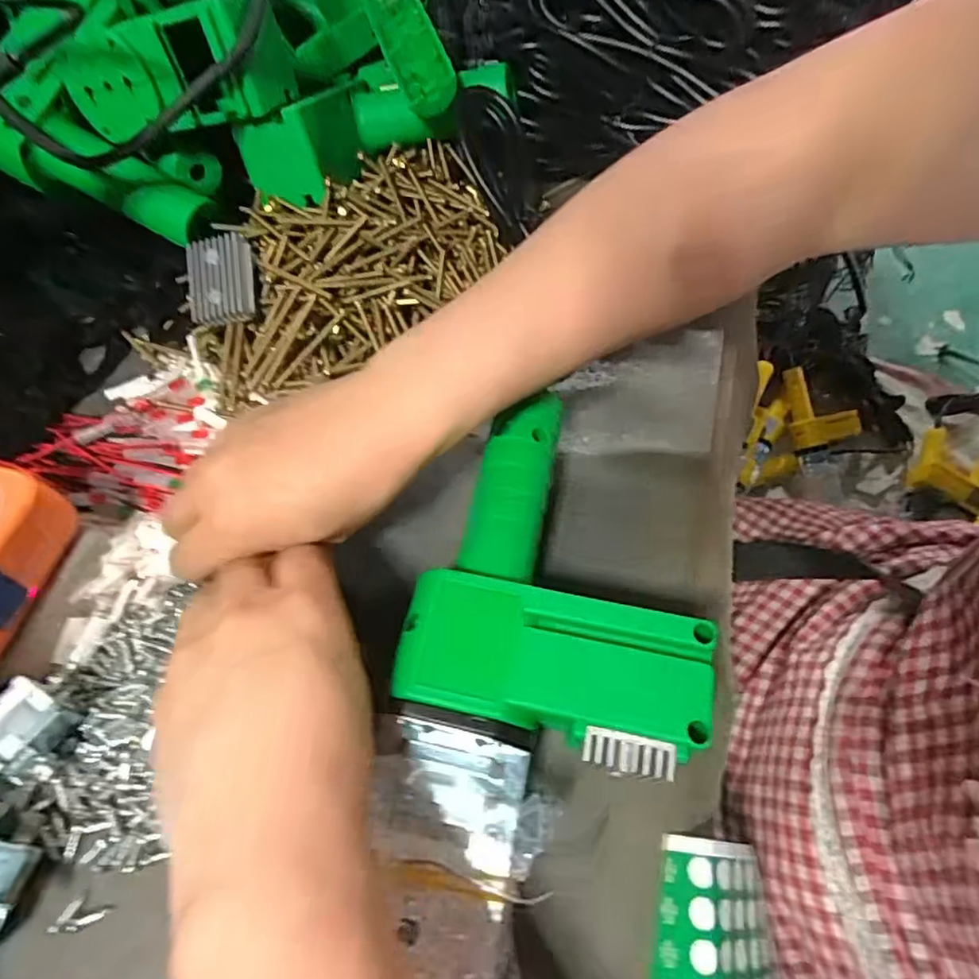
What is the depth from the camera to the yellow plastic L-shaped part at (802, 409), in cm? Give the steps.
Edges: (797, 367), (820, 449)
True span across the line of sight ≈ 15.8 cm
Apparent span = sqrt((820 - 797)^2 + (449 - 367)^2) = 85 px
Focal length ≈ 600 px
Distance from the camera = focal length * true span / apparent span = 600 * 15.8 / 85 = 111.5 cm
